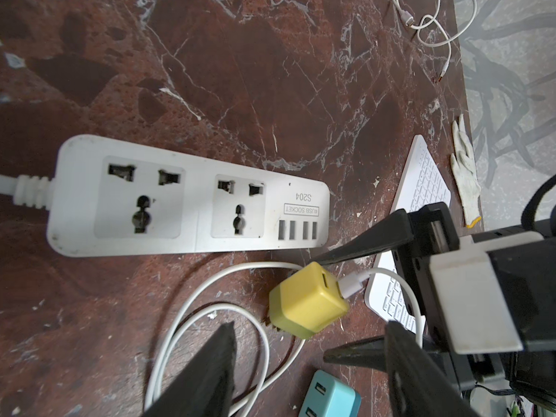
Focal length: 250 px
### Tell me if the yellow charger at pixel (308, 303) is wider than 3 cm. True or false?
true

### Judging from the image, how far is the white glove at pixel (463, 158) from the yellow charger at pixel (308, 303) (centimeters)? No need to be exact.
46 cm

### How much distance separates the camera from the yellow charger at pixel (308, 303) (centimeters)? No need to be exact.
17 cm

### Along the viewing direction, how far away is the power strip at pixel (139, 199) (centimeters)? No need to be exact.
12 cm

